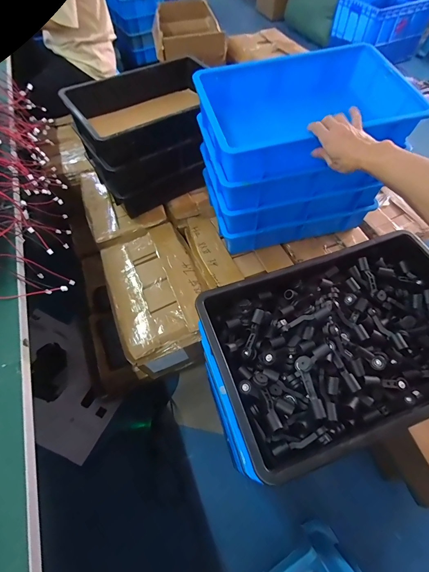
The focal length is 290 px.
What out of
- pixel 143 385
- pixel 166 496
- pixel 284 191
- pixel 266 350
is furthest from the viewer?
pixel 143 385

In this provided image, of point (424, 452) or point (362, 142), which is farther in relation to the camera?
point (424, 452)

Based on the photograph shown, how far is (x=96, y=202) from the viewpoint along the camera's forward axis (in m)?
0.924

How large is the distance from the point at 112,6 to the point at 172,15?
0.972m

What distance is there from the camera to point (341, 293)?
1.603ft

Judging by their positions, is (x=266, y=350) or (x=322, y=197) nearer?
(x=266, y=350)

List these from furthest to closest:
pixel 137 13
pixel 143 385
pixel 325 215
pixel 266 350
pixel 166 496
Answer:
pixel 137 13
pixel 143 385
pixel 166 496
pixel 325 215
pixel 266 350

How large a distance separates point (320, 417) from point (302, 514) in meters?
0.763

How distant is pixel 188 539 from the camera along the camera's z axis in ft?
2.749

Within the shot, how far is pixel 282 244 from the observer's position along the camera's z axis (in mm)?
816

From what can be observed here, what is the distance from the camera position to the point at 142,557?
2.485ft

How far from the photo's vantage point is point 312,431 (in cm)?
39.3

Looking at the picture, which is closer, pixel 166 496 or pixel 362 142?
pixel 362 142

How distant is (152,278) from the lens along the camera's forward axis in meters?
0.769

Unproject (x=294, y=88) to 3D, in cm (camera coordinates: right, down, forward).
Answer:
(19.3, -47.5, 69.5)

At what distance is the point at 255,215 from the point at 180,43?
806 mm

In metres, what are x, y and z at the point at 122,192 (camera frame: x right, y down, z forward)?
(-0.255, -0.259, 0.802)

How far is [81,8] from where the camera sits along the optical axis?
1163mm

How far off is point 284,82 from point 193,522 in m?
1.230

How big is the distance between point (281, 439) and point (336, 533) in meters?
0.749

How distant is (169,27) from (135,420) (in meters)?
1.542

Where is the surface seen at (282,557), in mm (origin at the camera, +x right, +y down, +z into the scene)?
(199, 793, 845)

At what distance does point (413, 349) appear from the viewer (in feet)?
1.500
